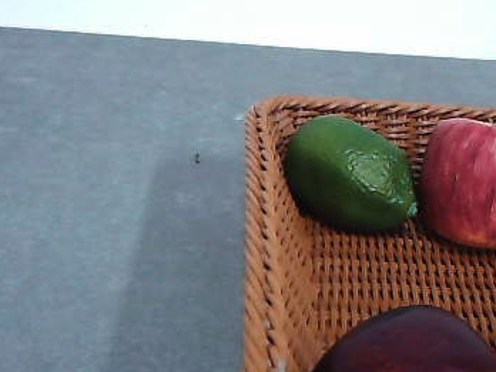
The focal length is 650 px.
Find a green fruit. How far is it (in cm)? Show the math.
Position in the image: (347, 176)
Endpoints: (290, 145), (415, 211)
Apparent span = √((415 − 290)² + (211 − 145)²) = 141 px
Real span ≈ 8.0 cm
Depth = focal length × real span ÷ apparent span = 650 × 8.0 ÷ 141 = 36.9 cm
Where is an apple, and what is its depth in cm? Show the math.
Position in the image: (486, 183)
Endpoints: (479, 247), (493, 124)
Apparent span = √((493 − 479)² + (247 − 124)²) = 124 px
Real span ≈ 6.5 cm
Depth = focal length × real span ÷ apparent span = 650 × 6.5 ÷ 124 = 34.1 cm
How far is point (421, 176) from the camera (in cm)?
36.4
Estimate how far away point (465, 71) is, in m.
0.692
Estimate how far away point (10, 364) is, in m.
0.284
